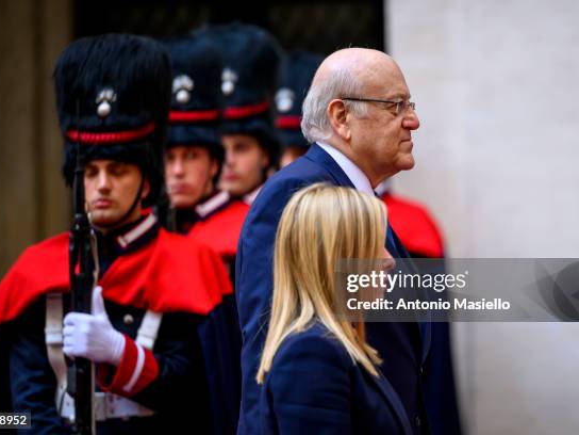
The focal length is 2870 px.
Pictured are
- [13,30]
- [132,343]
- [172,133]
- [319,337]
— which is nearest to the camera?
[319,337]

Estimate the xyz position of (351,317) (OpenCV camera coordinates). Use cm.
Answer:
(15, 24, 704)

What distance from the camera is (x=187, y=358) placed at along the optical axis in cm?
993

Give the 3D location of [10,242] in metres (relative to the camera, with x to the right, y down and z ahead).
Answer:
(-1.63, 0.15, 16.76)

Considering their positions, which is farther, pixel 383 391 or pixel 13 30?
pixel 13 30

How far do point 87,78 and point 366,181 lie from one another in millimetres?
2288

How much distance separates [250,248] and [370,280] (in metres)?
0.83

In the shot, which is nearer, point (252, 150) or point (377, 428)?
point (377, 428)

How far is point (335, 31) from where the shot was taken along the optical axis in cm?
1717

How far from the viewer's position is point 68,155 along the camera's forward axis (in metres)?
10.3

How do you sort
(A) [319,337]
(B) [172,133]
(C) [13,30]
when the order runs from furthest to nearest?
1. (C) [13,30]
2. (B) [172,133]
3. (A) [319,337]

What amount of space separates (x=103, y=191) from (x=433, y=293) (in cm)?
209

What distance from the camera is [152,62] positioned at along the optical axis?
10.6 metres

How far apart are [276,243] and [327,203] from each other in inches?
8.5

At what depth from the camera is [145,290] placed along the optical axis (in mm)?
9935

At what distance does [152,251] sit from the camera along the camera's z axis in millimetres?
10217

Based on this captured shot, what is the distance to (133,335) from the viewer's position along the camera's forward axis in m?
9.89

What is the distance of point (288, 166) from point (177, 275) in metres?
2.04

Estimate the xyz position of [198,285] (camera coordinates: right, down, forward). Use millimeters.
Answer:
(-321, 238, 10124)

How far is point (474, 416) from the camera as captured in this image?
14.3 meters

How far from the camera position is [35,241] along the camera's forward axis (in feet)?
54.9

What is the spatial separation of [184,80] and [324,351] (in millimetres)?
6337

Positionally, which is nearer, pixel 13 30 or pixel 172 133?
pixel 172 133
